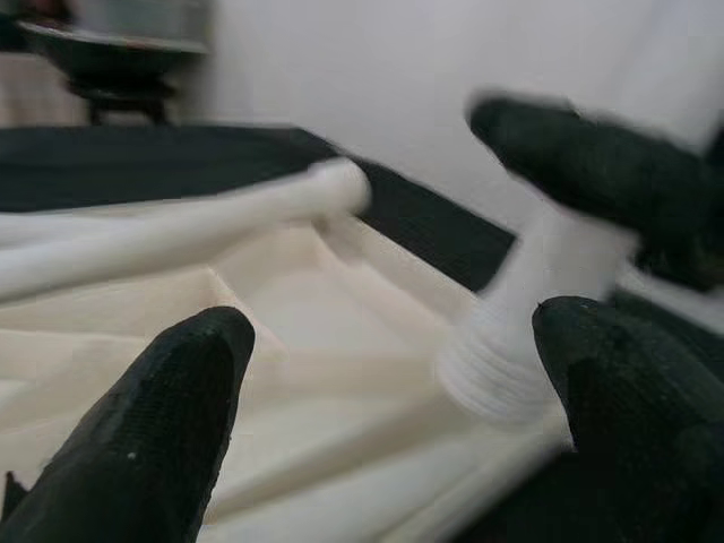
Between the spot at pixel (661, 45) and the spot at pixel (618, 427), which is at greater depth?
the spot at pixel (661, 45)
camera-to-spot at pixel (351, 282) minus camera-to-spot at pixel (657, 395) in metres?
approx. 0.311 meters
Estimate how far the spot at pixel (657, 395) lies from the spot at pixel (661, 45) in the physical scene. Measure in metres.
approx. 0.534 meters
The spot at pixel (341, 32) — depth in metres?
approx. 0.836 meters
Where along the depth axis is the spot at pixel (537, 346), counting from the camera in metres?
approx. 0.099 meters
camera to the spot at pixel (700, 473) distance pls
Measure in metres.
approx. 0.058 meters
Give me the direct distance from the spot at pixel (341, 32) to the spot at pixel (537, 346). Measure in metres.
approx. 0.870 meters
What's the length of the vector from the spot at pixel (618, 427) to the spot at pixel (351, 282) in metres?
approx. 0.311 meters
